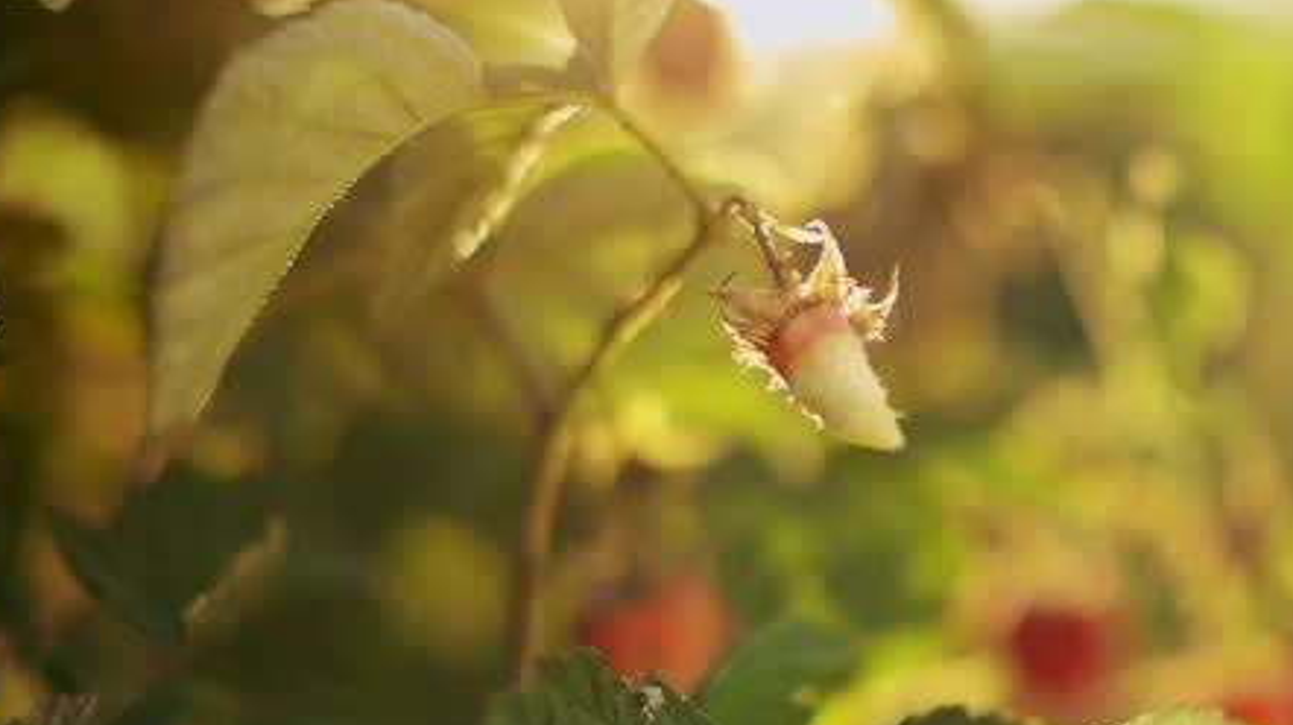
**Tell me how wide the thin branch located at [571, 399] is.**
roughly 0.2 cm

